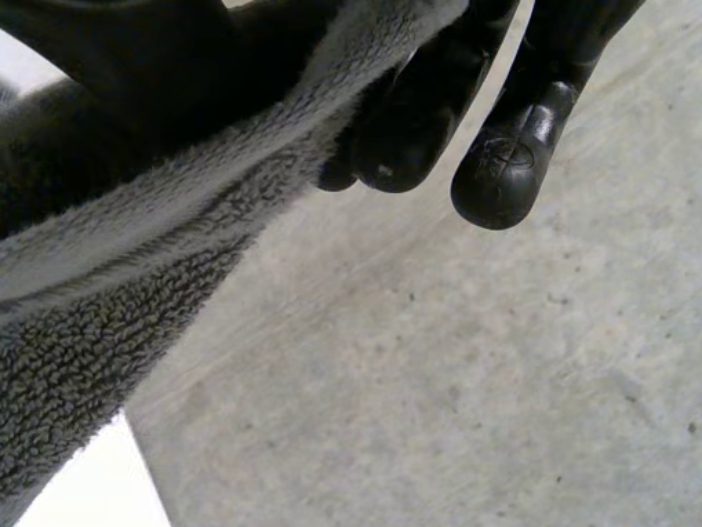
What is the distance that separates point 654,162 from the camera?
68.8 centimetres

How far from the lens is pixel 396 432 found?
680 mm

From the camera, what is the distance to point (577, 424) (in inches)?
25.25

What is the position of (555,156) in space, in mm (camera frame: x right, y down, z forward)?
(266, -140, 715)

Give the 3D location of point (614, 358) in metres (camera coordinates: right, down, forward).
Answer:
(0.304, 0.108, 0.648)

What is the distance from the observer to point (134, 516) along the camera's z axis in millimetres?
654

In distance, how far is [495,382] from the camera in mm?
670

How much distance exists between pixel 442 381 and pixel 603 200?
302 millimetres

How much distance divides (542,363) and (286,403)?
1.059ft

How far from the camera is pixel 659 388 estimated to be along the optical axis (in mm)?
632

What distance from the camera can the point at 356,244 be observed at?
2.449 feet

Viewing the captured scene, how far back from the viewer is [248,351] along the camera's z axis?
74.5 centimetres

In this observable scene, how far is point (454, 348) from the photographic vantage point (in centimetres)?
68.8

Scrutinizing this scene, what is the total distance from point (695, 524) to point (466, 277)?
347mm

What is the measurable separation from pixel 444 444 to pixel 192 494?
0.34 metres

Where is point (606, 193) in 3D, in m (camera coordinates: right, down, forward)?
(0.319, -0.088, 0.692)

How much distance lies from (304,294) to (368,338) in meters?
0.11

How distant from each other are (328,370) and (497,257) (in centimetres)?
26.0
